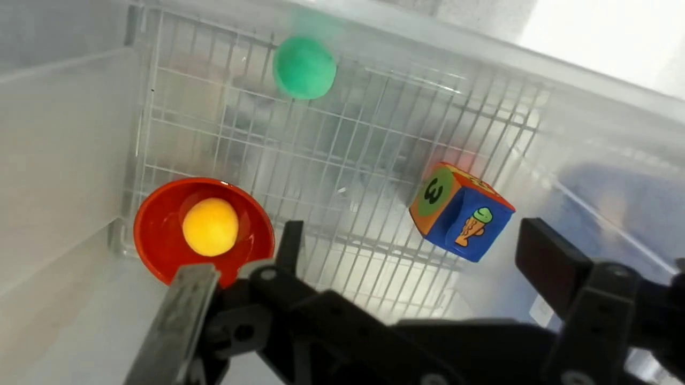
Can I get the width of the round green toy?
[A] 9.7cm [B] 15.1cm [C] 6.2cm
[C]
